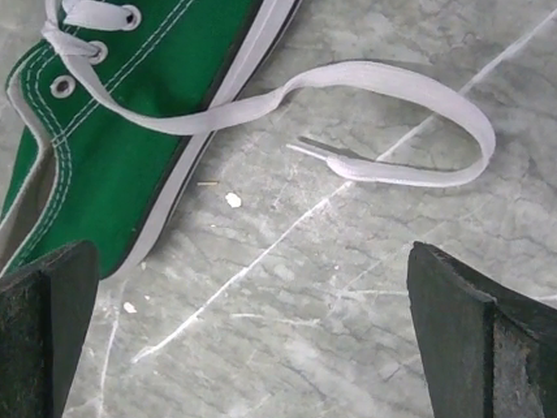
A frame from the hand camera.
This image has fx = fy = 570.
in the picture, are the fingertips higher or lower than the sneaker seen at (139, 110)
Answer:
lower
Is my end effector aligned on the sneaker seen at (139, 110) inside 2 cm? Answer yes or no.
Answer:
no
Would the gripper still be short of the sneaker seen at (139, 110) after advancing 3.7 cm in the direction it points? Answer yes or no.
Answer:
yes
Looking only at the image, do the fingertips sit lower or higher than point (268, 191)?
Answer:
lower
